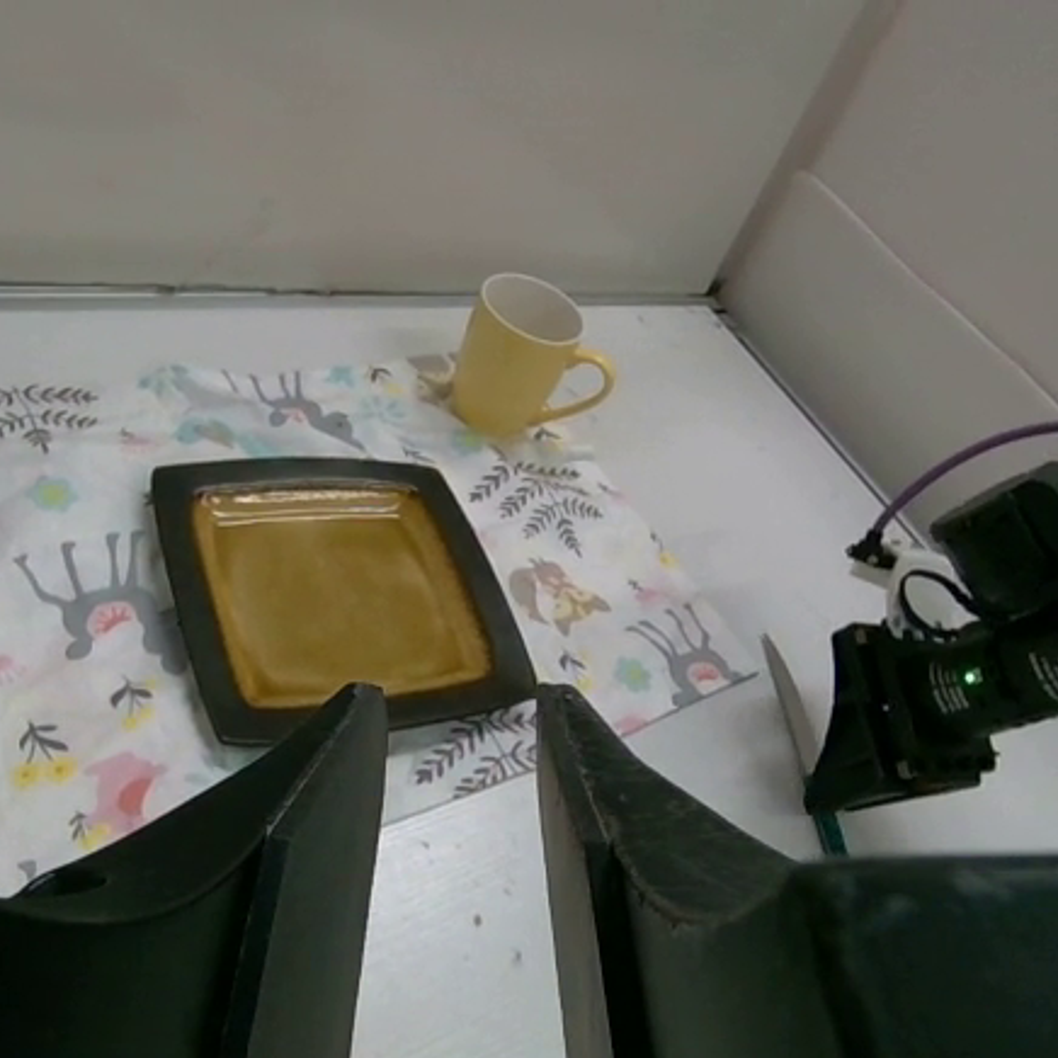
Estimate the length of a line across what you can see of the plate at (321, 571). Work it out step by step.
Actual span: about 19.9 cm
Edge pixels: (178, 608), (494, 574)
Span in pixels = sqrt((494 - 178)^2 + (608 - 574)^2) = 318 px
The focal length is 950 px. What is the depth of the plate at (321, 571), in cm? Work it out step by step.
Distance = focal length * actual span / span in pixels = 950 * 19.9 / 318 = 59.4 cm
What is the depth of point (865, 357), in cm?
93.6
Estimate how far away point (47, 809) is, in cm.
43.7
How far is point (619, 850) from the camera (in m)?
0.08
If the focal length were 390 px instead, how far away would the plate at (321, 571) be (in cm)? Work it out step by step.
Distance = focal length * actual span / span in pixels = 390 * 19.9 / 318 = 24.4 cm
